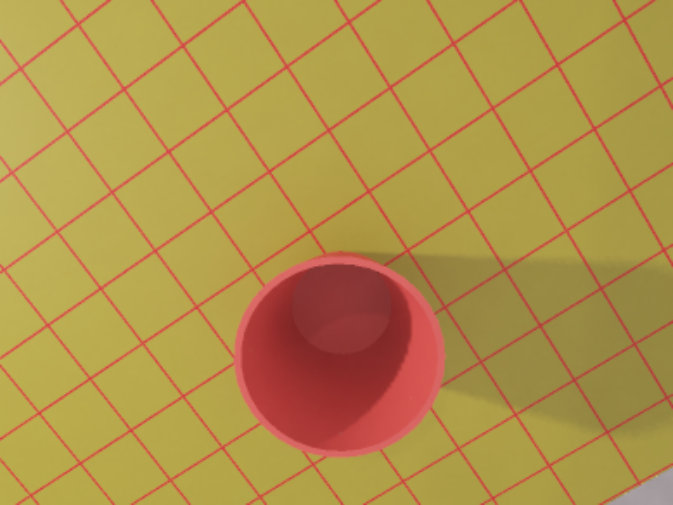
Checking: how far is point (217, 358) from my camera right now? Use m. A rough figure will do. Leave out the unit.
0.36
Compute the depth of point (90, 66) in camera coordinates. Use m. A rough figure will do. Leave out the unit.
0.33
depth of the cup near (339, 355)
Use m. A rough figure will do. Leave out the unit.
0.35
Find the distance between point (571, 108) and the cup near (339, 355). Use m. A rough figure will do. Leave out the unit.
0.18
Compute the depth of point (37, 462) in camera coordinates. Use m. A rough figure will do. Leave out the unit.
0.37
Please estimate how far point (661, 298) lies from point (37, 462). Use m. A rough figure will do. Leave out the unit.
0.38
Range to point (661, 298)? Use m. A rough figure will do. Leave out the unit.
0.34
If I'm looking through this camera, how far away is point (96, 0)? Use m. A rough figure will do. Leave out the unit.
0.32
